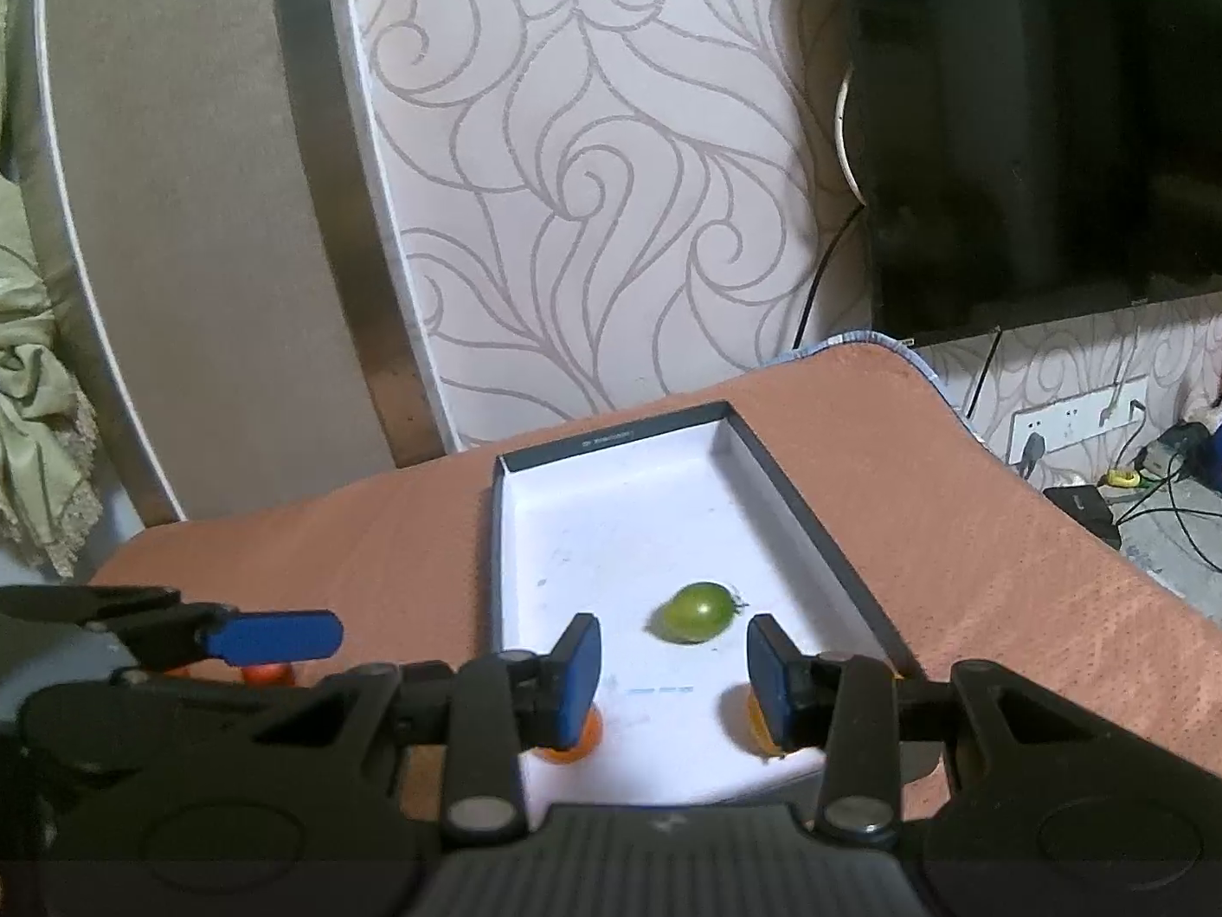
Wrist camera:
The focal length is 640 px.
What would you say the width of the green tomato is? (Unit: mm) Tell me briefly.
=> The green tomato: about 37 millimeters.
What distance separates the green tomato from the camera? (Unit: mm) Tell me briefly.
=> Around 307 millimeters.
